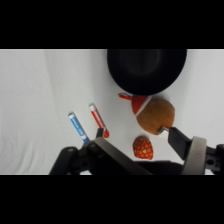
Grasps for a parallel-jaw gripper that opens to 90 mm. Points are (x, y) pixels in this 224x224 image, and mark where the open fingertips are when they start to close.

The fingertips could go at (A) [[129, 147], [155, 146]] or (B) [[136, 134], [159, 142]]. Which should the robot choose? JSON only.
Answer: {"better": "A", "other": "slips"}

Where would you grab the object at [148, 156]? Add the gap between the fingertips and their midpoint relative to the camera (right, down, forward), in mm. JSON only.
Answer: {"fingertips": [[129, 150], [154, 143]], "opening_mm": 86, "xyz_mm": [97, 111, 398]}

